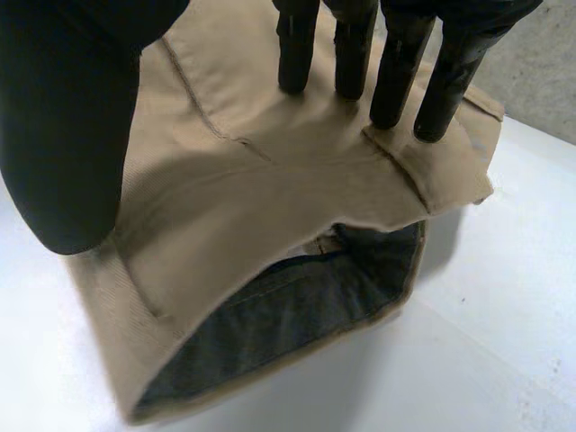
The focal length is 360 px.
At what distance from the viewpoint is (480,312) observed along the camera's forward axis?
18.6 cm

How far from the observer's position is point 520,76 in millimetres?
564

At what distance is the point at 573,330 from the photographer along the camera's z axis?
0.191 meters

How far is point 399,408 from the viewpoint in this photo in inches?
5.46

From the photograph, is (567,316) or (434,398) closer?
(434,398)

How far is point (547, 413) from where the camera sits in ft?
0.487

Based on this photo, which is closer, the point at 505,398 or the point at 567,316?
the point at 505,398

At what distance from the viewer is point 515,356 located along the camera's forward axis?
168mm

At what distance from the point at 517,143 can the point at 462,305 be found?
39.4 cm

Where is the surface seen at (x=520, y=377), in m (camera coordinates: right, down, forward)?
(0.107, 0.075, 0.160)

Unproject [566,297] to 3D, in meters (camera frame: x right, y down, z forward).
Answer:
(0.171, 0.051, 0.213)

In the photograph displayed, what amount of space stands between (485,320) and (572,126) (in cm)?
53.3

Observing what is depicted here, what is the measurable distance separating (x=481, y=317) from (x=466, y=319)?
10 millimetres

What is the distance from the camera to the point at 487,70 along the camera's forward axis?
0.591 m

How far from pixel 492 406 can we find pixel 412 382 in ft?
0.112

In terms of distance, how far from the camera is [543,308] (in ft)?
0.656

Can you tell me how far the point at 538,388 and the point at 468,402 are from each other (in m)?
0.040

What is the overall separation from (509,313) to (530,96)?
52.4cm

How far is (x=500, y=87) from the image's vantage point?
58.8 cm

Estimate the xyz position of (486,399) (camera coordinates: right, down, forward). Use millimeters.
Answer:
(85, 78, 148)
